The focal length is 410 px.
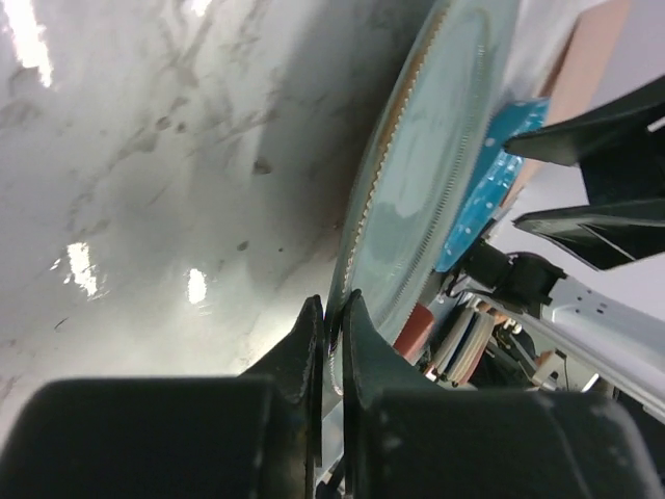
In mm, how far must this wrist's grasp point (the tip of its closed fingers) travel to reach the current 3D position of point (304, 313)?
29

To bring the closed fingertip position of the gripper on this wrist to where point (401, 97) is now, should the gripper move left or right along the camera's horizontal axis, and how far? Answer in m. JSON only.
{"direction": "right", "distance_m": 0.022}

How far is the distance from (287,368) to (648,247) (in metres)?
0.266

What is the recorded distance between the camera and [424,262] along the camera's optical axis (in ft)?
0.925

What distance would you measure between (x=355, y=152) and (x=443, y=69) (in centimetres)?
5.6

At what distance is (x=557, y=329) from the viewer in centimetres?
94.1

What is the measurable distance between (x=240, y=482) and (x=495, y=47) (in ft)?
0.815

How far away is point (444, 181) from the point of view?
26.0 centimetres

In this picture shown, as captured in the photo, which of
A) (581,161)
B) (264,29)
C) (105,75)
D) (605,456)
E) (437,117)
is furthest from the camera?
(581,161)

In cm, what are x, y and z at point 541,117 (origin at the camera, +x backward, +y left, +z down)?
(-38.4, -19.4, -12.6)

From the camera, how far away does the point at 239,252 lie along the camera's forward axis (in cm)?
15.8

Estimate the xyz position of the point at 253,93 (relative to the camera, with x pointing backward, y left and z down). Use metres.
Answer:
(-0.118, 0.025, -0.046)

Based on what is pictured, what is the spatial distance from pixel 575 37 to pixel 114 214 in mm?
489

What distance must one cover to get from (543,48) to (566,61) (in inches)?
4.35

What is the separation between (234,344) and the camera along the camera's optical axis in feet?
0.649

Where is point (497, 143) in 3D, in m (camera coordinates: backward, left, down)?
(-0.331, -0.129, -0.087)

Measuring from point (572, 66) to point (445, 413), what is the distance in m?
0.561

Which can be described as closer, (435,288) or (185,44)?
(185,44)

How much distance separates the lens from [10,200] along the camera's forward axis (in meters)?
0.082

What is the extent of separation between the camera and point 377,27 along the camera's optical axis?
0.484 ft

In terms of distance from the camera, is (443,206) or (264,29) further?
(443,206)

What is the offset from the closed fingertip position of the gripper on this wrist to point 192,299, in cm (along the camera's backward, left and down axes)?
(-0.1, 5.2, -0.1)

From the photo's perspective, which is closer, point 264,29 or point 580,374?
point 264,29

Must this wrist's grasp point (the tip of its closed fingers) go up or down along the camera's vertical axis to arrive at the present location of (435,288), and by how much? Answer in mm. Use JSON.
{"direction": "down", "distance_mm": 38}

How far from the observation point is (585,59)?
0.521m

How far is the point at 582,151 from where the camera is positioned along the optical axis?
0.287 metres

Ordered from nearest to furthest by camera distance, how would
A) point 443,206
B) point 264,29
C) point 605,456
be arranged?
point 605,456
point 264,29
point 443,206
